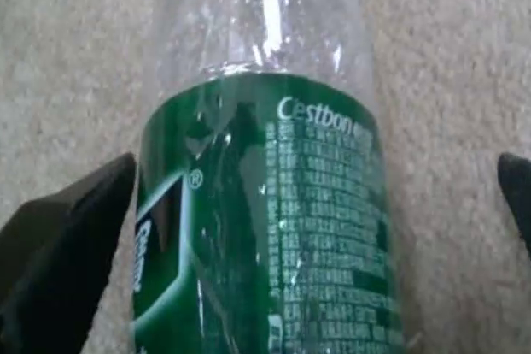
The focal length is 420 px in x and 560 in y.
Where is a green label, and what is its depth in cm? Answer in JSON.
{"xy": [268, 337], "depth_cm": 8.6}
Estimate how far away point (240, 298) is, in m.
0.089
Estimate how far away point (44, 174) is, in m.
0.148
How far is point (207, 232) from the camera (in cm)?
9.5
